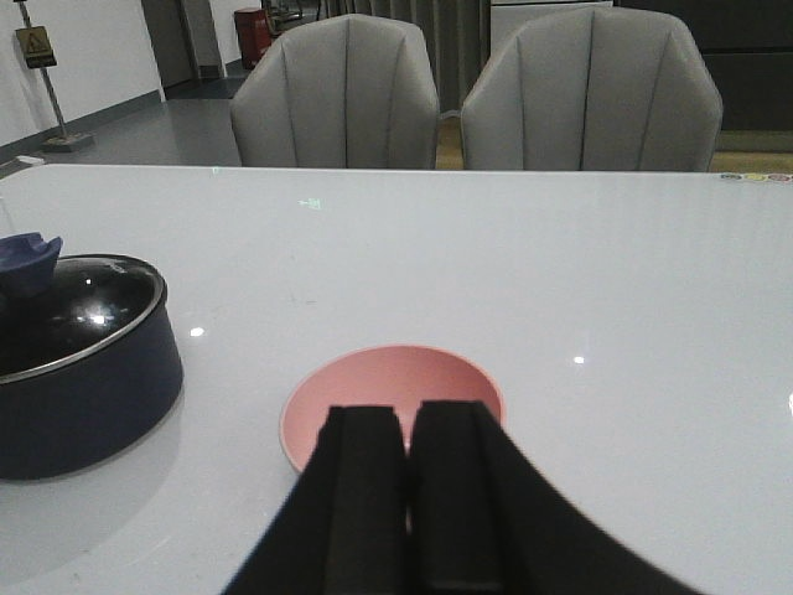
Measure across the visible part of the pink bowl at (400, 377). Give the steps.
Physical size ≈ 13.5 cm
Edges: (282, 421), (487, 376)
Apparent size = √((487 - 282)² + (421 - 376)²) = 210 px
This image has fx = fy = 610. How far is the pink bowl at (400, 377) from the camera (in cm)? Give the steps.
Distance = focal length · physical size / apparent size = 610 · 13.5 / 210 = 39.2 cm
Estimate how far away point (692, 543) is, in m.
0.343
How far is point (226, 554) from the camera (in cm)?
35.9
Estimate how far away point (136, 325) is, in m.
0.413
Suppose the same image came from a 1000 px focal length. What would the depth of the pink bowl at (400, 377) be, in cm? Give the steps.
Distance = focal length · physical size / apparent size = 1000 · 13.5 / 210 = 64.3 cm
